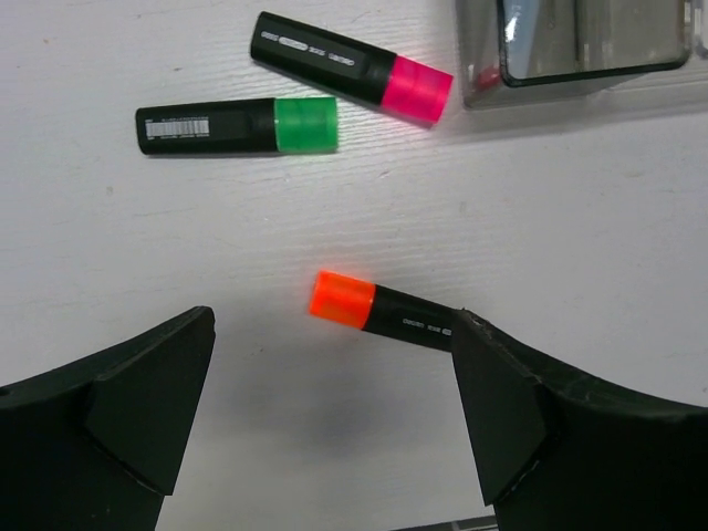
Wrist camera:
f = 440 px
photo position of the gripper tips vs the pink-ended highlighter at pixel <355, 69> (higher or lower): lower
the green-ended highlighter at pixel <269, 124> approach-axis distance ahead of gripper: 11.5 cm
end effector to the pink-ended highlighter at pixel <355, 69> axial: 13.6 cm
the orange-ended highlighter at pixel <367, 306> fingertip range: 9.1 cm
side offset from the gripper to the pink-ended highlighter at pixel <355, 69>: right by 0.9 cm
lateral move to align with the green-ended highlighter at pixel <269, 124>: left by 3.4 cm
